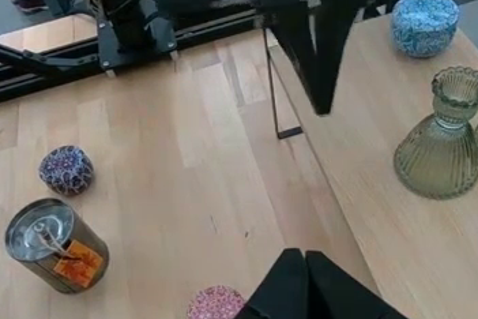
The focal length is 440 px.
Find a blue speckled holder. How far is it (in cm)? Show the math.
Location: (425, 14)
Edge pixels: (391, 25), (456, 25)
Apparent span = 456 − 391 = 65 px
Actual span ≈ 5.9 cm
Depth = focal length × actual span / apparent span = 440 × 5.9 / 65 = 39.9 cm
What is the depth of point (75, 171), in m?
0.56
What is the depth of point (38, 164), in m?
0.63
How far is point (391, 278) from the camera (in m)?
0.32
